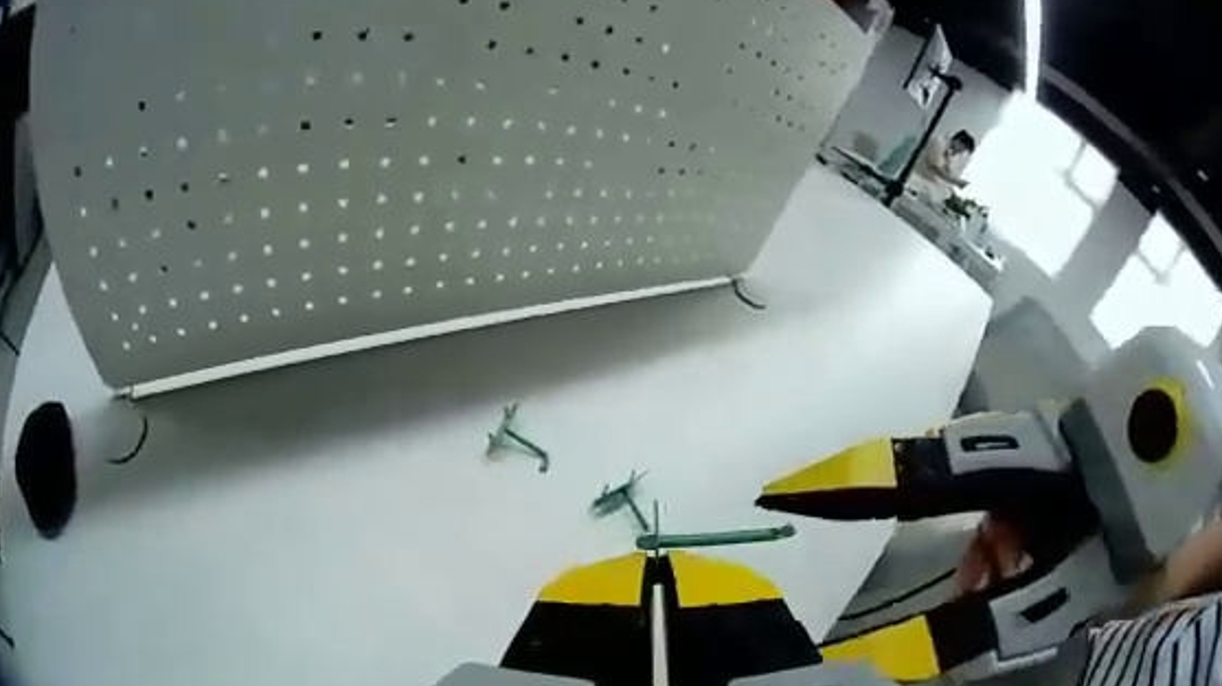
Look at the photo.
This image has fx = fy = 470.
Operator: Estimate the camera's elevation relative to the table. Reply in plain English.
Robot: The lens's height over the table is 27.4 cm.
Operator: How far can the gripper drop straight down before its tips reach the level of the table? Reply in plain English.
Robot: To bring its tips level with the table, the hand must descend 16.4 cm.
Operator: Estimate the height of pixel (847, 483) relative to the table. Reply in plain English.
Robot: Measured up from the table, pixel (847, 483) is at 18.1 cm.
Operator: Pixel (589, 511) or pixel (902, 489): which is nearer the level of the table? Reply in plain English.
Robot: The one that's lower is pixel (589, 511).
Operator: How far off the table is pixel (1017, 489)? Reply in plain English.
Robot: Relative to the table, the height of pixel (1017, 489) is 21.0 cm.
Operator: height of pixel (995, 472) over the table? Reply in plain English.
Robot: Pixel (995, 472) is 20.9 cm above the table.
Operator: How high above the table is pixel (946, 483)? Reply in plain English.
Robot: Measured up from the table, pixel (946, 483) is at 19.7 cm.
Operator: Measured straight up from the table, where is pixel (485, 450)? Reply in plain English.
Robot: Relative to the table, the height of pixel (485, 450) is 0.0 cm.
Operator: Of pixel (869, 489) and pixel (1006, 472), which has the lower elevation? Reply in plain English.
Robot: The one that's lower is pixel (869, 489).
